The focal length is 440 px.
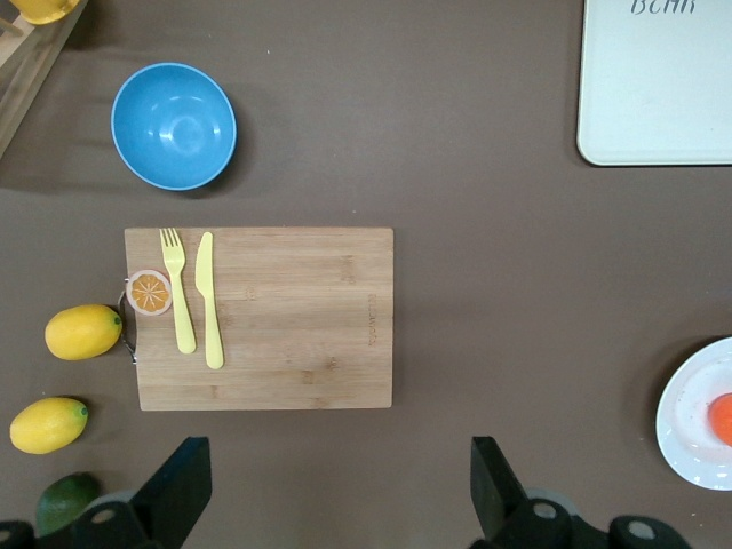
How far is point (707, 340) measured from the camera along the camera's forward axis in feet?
1.990

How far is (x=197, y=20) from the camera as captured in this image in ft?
1.691

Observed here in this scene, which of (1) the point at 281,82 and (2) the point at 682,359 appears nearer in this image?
(1) the point at 281,82

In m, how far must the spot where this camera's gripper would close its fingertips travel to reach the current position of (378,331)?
0.405

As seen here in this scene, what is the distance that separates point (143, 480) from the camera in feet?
1.983

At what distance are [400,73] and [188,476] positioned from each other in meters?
0.515

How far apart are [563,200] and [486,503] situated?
0.515 metres

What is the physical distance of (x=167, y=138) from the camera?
0.521 m

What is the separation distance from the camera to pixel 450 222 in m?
0.565

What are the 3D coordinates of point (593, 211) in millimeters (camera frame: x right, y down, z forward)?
(289, -89, 571)

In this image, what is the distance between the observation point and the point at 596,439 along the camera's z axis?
623 mm

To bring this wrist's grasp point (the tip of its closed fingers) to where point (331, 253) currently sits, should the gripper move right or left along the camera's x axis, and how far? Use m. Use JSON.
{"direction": "left", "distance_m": 0.037}

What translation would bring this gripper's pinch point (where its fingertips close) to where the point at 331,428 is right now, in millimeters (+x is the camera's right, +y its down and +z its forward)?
(-42, 140, 438)

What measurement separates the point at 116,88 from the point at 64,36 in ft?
0.234

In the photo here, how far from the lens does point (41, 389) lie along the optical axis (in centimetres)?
57.7

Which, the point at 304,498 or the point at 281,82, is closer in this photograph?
the point at 281,82

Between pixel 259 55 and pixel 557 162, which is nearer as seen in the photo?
pixel 259 55

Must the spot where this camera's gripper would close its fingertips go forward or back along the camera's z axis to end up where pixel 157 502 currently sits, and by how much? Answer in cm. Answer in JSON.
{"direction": "back", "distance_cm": 5.0}

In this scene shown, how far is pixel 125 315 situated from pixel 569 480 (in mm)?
650

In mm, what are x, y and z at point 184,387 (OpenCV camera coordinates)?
(-240, 140, 572)

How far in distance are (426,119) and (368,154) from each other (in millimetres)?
82

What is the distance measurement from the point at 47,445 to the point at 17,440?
3.3cm

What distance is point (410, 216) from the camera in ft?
1.842

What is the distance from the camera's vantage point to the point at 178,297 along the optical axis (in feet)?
1.792

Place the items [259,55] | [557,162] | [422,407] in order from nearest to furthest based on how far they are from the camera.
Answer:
[259,55] < [557,162] < [422,407]

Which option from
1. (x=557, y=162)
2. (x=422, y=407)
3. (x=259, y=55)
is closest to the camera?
(x=259, y=55)

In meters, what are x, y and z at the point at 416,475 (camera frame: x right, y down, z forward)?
(0.066, 0.275, 0.619)
